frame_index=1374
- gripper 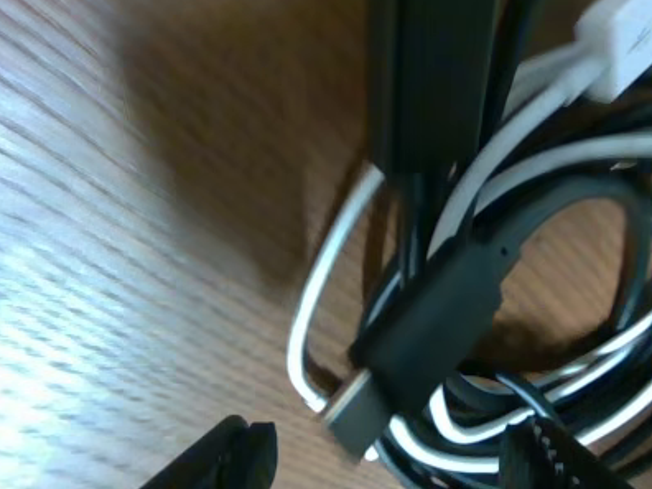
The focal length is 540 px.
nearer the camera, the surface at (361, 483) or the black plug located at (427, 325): The black plug located at (427, 325).
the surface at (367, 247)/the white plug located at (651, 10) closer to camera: The white plug located at (651, 10).
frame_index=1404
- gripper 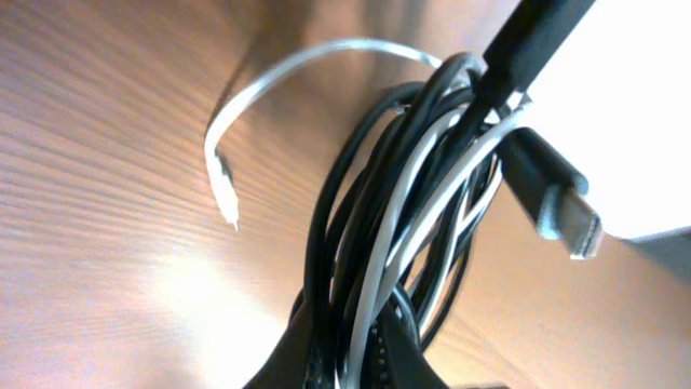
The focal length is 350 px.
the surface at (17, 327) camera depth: 119 mm.
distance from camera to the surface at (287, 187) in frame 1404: 195 mm.
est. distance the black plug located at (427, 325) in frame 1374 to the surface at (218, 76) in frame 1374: 57 mm.
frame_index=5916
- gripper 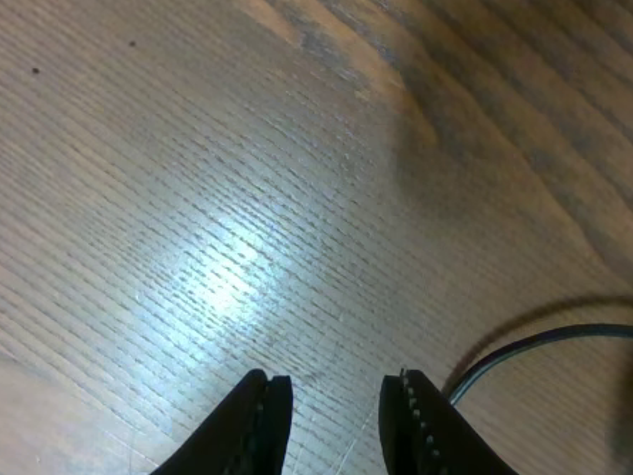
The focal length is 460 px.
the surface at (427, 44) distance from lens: 159 mm.
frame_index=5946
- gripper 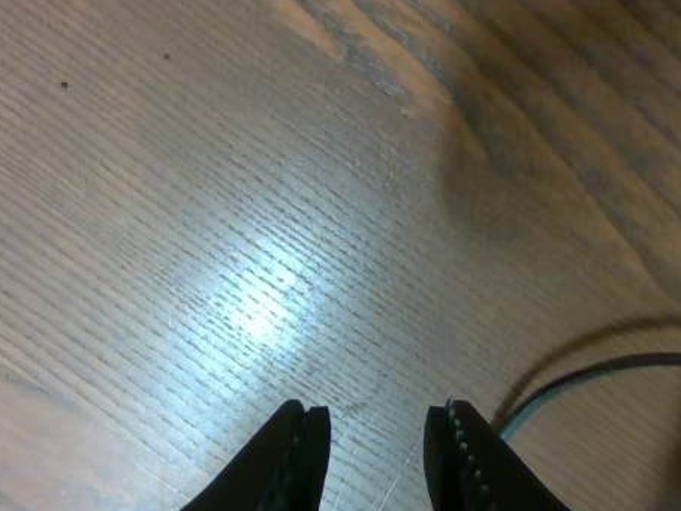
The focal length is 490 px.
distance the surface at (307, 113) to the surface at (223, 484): 134 mm.
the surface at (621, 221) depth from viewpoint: 164 mm.
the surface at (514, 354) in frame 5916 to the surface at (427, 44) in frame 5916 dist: 126 mm.
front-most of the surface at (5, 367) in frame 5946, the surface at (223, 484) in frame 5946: The surface at (223, 484) in frame 5946.
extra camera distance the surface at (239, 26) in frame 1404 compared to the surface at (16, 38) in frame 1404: 37 mm.
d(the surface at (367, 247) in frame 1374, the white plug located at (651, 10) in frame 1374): 70 mm.
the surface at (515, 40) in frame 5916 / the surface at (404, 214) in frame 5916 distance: 71 mm.
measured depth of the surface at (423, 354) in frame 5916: 191 mm.
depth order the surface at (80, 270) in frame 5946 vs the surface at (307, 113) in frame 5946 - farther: The surface at (80, 270) in frame 5946.
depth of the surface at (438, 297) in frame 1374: 92 mm.
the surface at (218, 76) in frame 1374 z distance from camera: 97 mm.
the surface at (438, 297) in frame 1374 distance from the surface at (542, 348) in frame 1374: 76 mm.
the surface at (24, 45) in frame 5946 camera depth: 180 mm.
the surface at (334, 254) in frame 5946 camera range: 183 mm.
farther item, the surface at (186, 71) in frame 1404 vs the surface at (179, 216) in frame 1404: The surface at (179, 216) in frame 1404.
